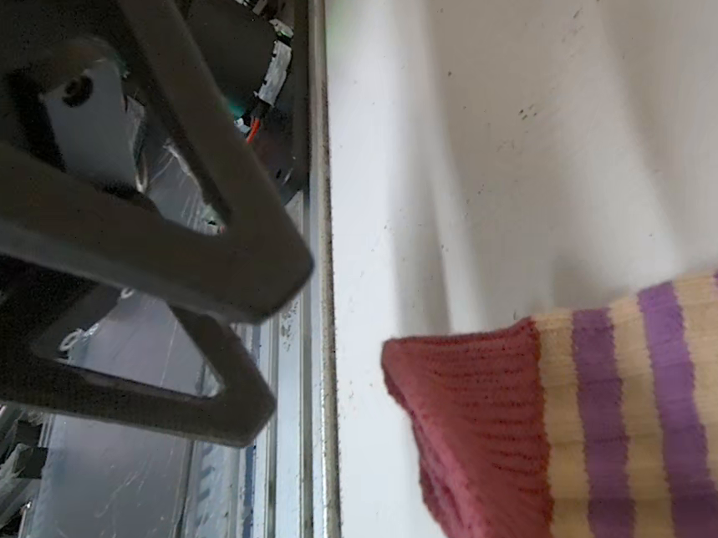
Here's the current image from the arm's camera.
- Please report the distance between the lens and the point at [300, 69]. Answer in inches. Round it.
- 14 inches
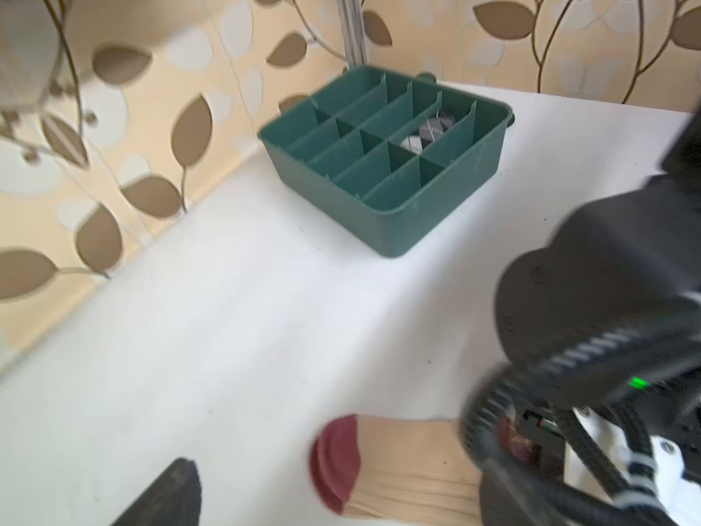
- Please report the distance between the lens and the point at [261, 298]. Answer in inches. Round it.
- 19 inches
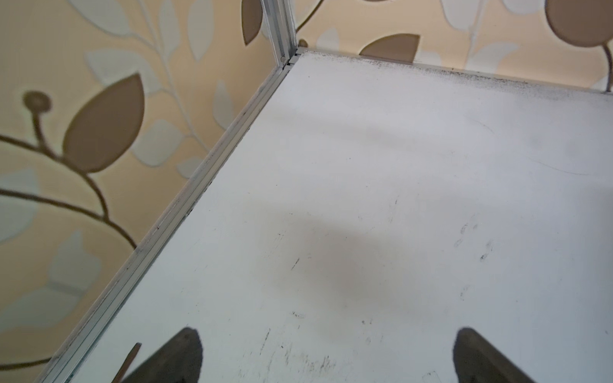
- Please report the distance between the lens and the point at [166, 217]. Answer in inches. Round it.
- 15 inches
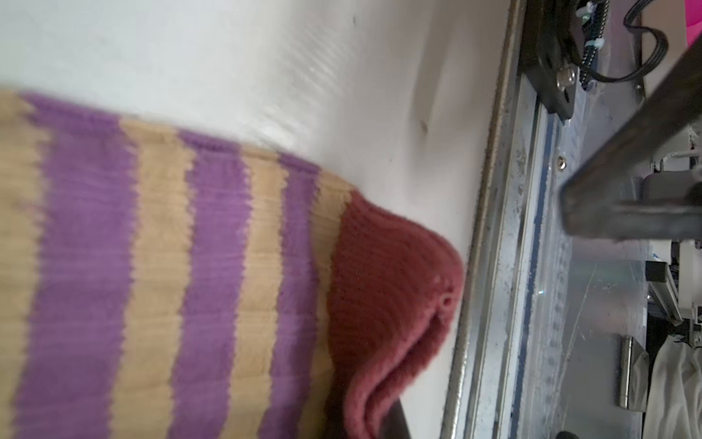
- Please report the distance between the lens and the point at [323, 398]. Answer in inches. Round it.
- 3 inches
